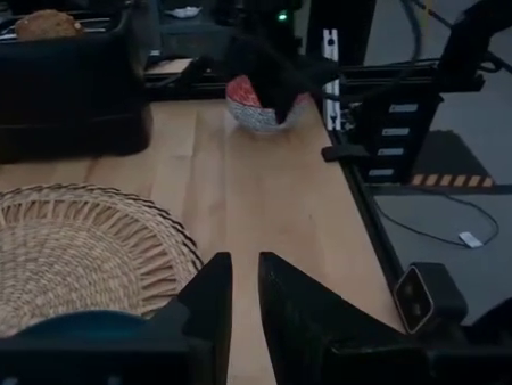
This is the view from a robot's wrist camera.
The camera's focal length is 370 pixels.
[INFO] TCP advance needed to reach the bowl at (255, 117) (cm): 42.9
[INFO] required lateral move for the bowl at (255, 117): right
